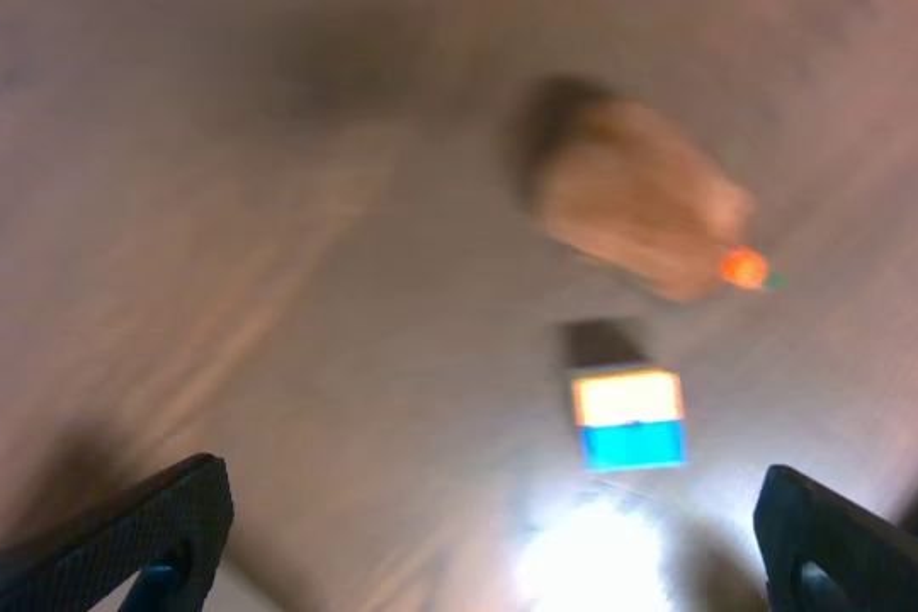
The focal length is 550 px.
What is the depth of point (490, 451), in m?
0.353
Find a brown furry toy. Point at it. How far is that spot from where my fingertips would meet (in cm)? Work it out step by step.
Where the fingertips would meet: at (483, 506), depth ≈ 9.5 cm
Brown furry toy: at (638, 201), depth ≈ 27.2 cm
Ahead = object depth - fingertip depth = 27.2 - 9.5 = 17.7 cm
Right of the fingertips ≈ 7.6 cm
Down from the fingertips ≈ -8.5 cm
Distance = sqrt(ahead^2 + right^2 + down^2) = sqrt(17.7^2 + 7.6^2 + (-8.5)^2) = 21.1 cm
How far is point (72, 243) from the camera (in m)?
0.377
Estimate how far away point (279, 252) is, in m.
0.364
